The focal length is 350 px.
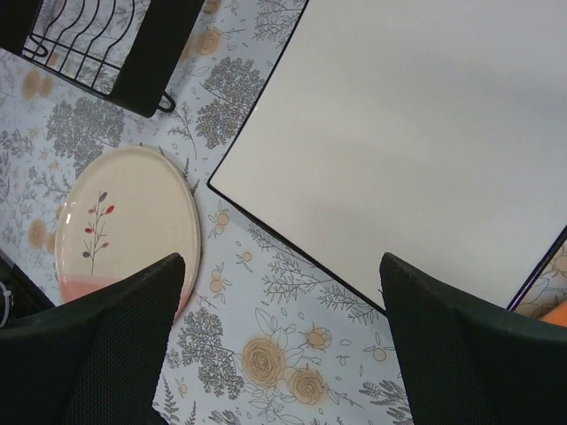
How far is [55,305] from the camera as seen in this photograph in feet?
1.363

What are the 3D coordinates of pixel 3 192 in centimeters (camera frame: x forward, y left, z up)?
(49.6, 40.4, 3.4)

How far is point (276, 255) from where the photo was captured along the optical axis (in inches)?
11.43

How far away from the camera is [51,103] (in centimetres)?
46.3

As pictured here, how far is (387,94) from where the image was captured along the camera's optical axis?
223 millimetres

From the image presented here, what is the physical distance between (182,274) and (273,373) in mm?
172

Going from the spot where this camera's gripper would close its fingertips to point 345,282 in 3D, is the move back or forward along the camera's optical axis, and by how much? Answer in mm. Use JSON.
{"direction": "forward", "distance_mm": 74}

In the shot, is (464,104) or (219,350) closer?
(464,104)

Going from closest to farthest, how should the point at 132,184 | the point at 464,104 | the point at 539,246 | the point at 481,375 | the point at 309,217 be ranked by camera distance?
the point at 481,375, the point at 539,246, the point at 464,104, the point at 309,217, the point at 132,184

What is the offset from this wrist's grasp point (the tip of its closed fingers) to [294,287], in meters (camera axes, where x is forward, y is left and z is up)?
(0.131, -0.010, -0.038)

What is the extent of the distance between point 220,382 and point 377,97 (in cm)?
26.3

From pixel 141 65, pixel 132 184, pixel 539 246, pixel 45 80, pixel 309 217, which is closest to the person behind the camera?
pixel 539 246

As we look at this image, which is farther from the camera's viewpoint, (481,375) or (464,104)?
(464,104)

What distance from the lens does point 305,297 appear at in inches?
10.86

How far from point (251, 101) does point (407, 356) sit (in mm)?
263

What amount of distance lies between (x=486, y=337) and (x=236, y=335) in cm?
25.6

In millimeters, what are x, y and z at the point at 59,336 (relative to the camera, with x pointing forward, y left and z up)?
(67, 44, -23)

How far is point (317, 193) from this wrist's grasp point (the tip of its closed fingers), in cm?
9.8

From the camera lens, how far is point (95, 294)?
0.098 m

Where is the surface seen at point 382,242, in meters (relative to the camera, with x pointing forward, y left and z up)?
(0.214, -0.061, -0.016)

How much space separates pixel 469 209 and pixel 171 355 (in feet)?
0.937

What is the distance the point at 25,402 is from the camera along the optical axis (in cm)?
6.2

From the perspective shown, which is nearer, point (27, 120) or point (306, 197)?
point (306, 197)

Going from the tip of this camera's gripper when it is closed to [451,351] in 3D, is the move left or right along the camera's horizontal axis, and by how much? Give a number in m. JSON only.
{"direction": "right", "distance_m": 0.042}

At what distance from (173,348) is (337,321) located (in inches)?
6.59

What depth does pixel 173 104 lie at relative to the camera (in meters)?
0.356

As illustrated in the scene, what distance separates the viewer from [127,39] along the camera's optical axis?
39.9 cm
